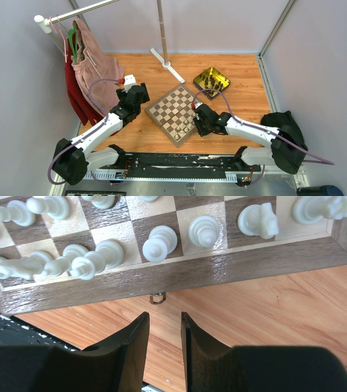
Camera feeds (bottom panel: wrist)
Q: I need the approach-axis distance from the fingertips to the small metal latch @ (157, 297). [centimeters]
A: ~1.8 centimeters
